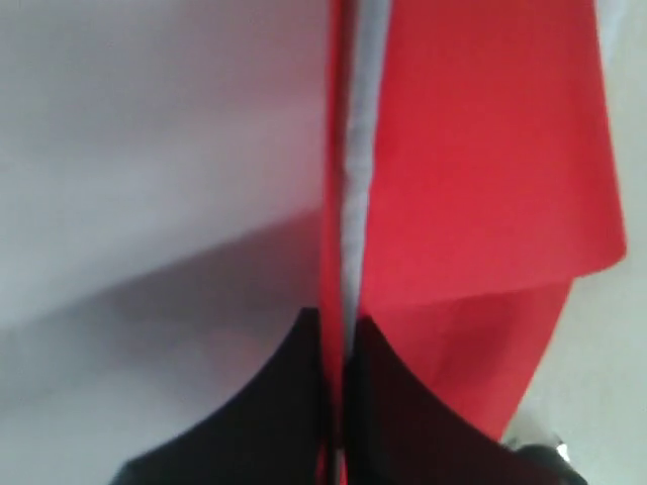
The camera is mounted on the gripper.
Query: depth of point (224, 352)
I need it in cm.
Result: About 14.8 centimeters
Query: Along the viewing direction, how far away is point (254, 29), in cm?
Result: About 12.5 centimeters
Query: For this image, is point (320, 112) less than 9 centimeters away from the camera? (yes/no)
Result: No
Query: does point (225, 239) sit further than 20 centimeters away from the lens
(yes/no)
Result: No
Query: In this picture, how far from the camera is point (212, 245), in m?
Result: About 0.137 meters
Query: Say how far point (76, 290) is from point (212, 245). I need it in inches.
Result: About 1.4 inches
